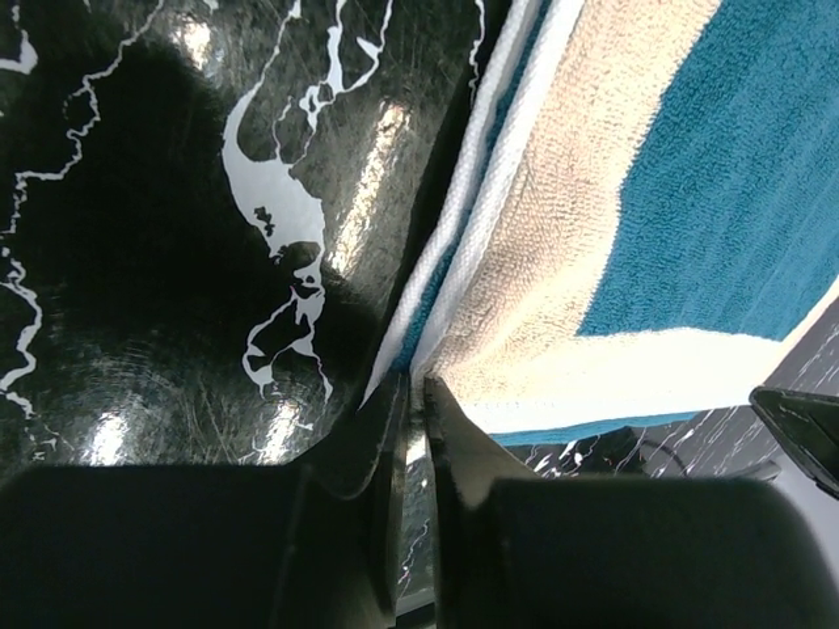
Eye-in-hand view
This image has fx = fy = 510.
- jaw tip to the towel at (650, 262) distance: 0.099 m
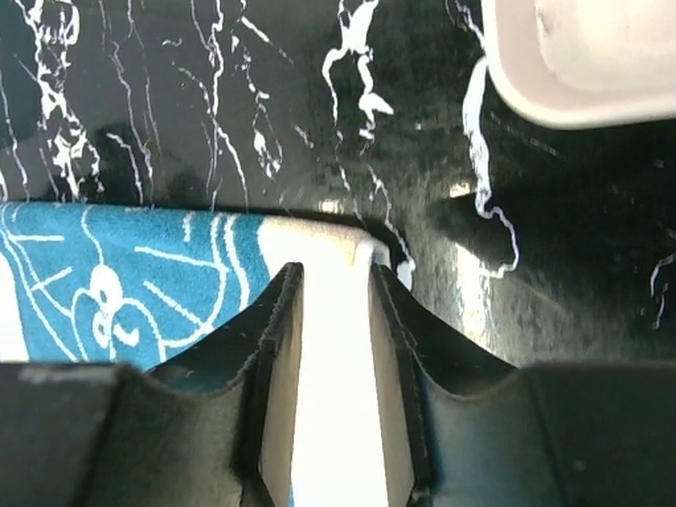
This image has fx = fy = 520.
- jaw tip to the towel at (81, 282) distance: 0.216 m
